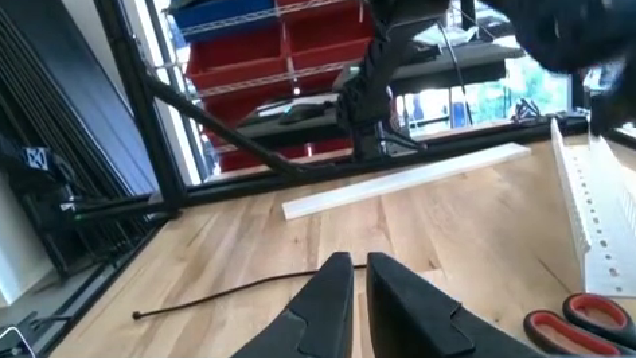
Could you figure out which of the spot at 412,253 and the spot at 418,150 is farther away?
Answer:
the spot at 418,150
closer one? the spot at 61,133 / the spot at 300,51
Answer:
the spot at 300,51
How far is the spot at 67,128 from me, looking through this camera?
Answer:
2.622 m
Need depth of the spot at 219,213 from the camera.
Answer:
0.727 m
